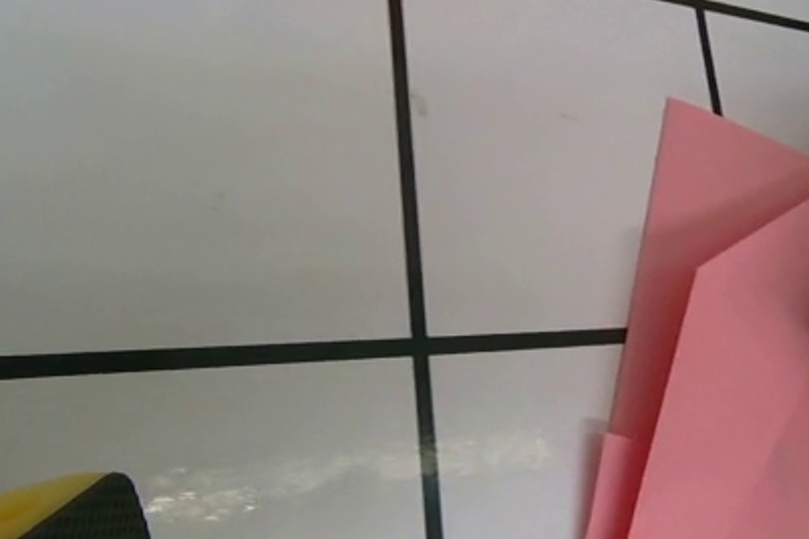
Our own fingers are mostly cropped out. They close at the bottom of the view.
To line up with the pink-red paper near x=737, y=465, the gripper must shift right.
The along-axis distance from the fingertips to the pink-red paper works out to three inches.
